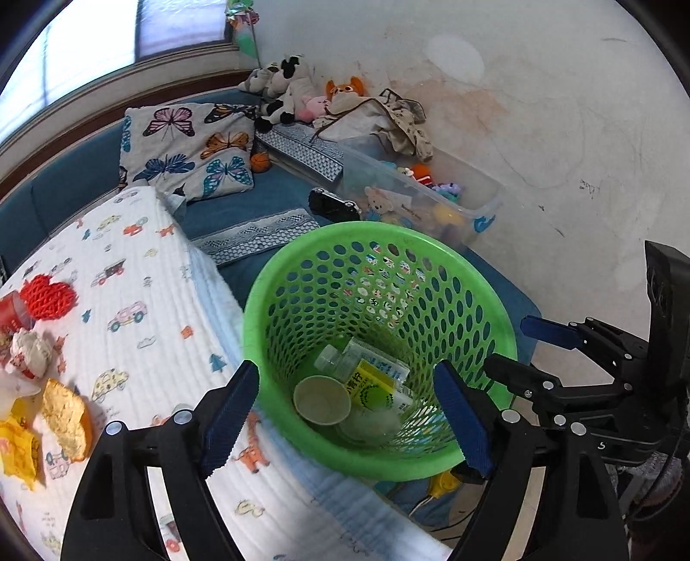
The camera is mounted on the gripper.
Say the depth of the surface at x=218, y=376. Roughly 18.3cm
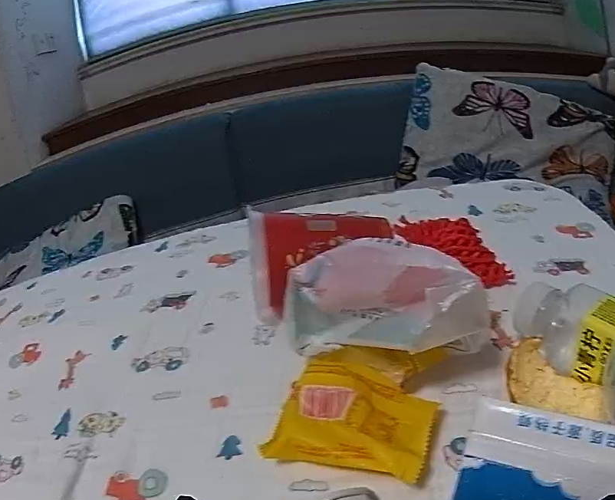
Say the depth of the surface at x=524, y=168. Roughly 110.6cm
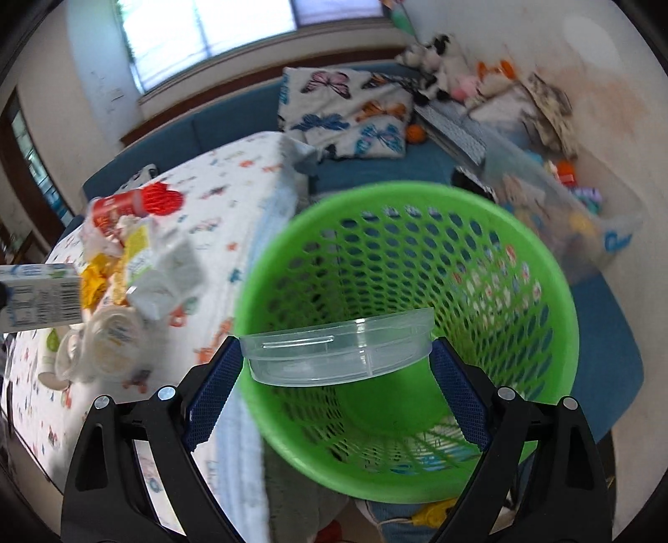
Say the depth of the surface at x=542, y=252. Roughly 17.2cm
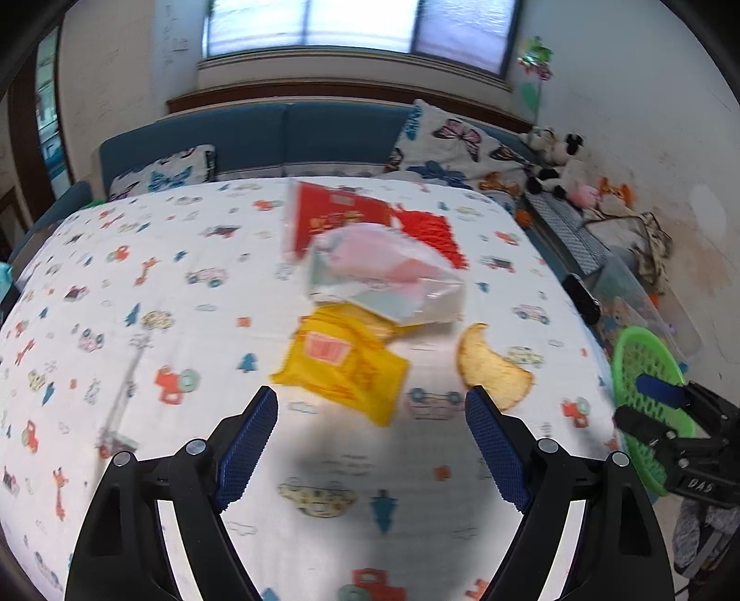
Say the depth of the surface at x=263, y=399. Roughly 10.1cm
